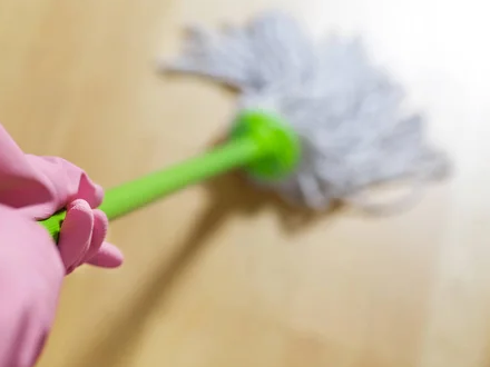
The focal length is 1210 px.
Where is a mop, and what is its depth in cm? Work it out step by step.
Pixel: (296, 122)
Endpoints: (42, 222), (423, 126)
Apparent span = √((423 − 42)² + (222 − 126)²) = 393 px
True span ≈ 65.5 cm
Depth = focal length × true span ÷ apparent span = 1210 × 65.5 ÷ 393 = 201.7 cm
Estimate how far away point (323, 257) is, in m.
1.948
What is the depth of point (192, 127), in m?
2.050
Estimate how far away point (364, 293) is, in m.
1.917
